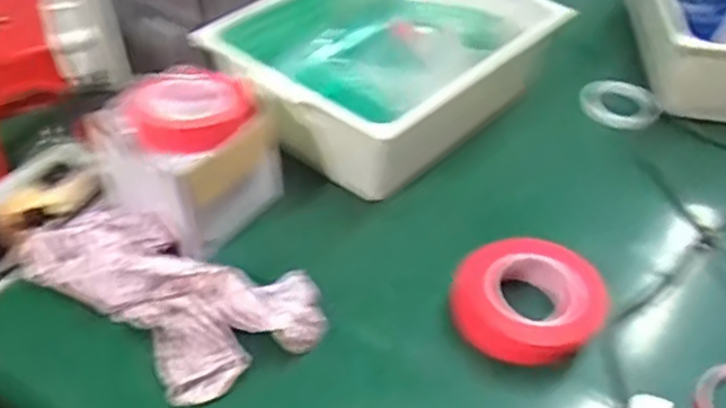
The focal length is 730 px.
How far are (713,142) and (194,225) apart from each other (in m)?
0.65

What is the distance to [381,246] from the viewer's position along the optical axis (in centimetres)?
74.6

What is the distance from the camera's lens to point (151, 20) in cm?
171.6

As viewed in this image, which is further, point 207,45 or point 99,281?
point 207,45

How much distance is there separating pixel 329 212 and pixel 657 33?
0.50 m

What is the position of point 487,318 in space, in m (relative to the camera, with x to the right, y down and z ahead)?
(0.110, 0.101, 0.645)

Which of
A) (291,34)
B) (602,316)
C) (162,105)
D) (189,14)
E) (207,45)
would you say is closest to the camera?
(602,316)

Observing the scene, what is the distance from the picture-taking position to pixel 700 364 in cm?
71.5

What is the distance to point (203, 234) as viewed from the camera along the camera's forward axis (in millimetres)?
706

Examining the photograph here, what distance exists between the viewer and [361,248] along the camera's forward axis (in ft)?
2.45

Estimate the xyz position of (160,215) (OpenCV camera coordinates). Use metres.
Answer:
(-0.191, 0.011, 0.686)

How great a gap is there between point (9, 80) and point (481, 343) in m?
1.29

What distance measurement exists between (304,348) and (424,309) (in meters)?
0.13

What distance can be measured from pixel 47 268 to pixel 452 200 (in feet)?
1.34

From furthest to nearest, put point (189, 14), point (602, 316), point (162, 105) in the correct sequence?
point (189, 14) > point (162, 105) > point (602, 316)

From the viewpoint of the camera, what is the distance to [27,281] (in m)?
0.68

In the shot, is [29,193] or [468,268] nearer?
[468,268]

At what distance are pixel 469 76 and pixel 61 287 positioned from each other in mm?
439

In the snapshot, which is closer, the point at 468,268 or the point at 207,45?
the point at 468,268

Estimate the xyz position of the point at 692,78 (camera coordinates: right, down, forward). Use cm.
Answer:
(41.4, -15.8, 91.5)

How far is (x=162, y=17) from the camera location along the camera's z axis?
5.594 ft

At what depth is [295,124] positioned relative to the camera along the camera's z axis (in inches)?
31.56

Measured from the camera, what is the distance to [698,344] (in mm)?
720
